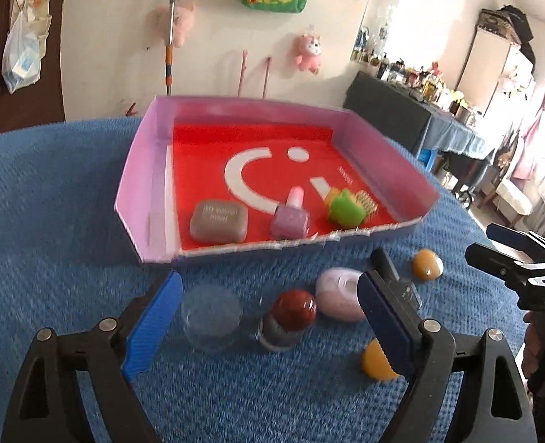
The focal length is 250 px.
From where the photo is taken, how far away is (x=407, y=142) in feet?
3.795

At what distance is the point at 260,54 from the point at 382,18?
92.5 centimetres

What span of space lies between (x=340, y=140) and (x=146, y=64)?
1204mm

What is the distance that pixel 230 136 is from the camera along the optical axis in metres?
0.340

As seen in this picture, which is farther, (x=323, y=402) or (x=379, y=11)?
(x=379, y=11)

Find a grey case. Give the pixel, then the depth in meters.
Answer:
(218, 220), 0.209 meters

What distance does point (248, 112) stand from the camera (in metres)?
0.333

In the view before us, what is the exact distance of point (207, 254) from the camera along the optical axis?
0.545 ft

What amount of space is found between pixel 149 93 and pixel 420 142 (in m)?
1.483

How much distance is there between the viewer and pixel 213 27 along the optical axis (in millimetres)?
984

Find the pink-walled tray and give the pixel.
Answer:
[140,172]

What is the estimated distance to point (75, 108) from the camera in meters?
1.007

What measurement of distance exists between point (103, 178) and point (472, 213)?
2780 millimetres

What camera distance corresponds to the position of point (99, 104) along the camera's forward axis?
3.496ft

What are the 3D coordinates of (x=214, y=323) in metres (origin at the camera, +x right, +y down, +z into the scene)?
(-0.034, 0.062, 0.139)

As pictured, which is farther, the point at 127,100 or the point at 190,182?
the point at 127,100

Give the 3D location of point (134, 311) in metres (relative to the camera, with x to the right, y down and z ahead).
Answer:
(-0.049, 0.033, 0.076)

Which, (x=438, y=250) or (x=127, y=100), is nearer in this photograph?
(x=438, y=250)

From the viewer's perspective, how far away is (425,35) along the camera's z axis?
1.287m
